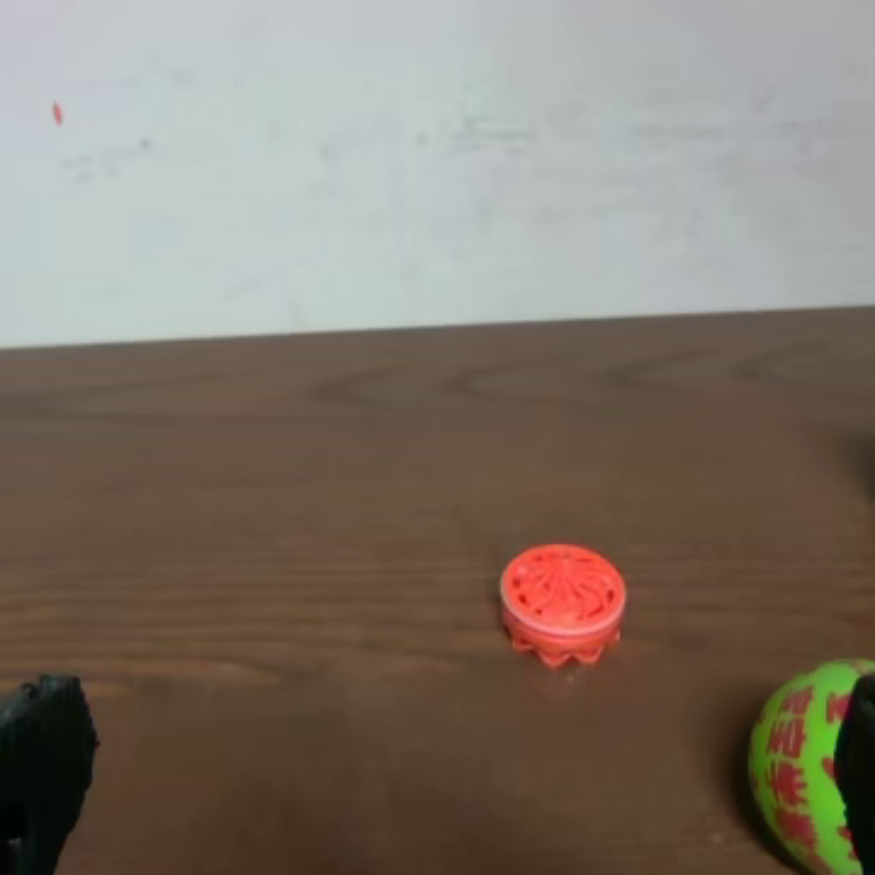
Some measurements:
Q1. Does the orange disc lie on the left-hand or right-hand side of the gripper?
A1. right

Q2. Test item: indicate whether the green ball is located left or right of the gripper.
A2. right

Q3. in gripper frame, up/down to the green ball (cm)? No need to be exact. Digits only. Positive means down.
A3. +12

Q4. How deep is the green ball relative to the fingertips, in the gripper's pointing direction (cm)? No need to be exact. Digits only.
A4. 9

